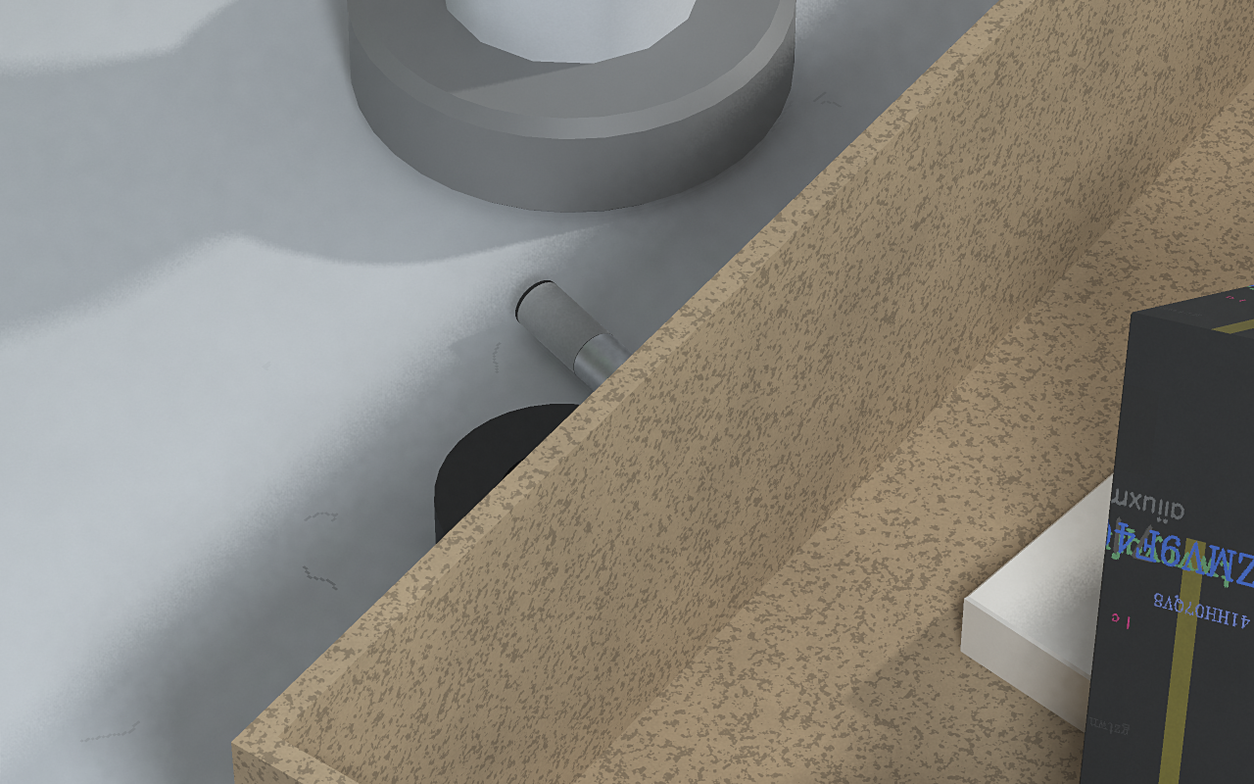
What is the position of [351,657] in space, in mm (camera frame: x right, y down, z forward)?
(-61, 58, 1113)

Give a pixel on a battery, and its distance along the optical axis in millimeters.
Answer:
(570, 333), 1337 millimeters

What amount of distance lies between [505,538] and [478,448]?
15.2 cm

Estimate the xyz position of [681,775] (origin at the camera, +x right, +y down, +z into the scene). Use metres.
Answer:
(0.013, 0.094, 1.242)

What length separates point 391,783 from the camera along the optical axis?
115.5 cm

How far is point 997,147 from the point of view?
129.1 cm

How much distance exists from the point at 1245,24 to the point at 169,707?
366 mm

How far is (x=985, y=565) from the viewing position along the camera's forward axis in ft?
4.239

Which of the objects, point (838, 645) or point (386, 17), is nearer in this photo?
point (838, 645)

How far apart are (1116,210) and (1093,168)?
30mm

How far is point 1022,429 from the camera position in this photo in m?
1.326

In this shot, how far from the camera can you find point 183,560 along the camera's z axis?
1297 mm

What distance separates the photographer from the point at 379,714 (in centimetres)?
113.4

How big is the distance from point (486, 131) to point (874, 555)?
0.553 feet

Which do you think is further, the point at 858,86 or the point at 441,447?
the point at 858,86

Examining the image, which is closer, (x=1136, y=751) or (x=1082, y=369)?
(x=1136, y=751)

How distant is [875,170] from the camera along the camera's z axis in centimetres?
123.2

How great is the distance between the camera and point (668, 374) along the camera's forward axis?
118.4 cm
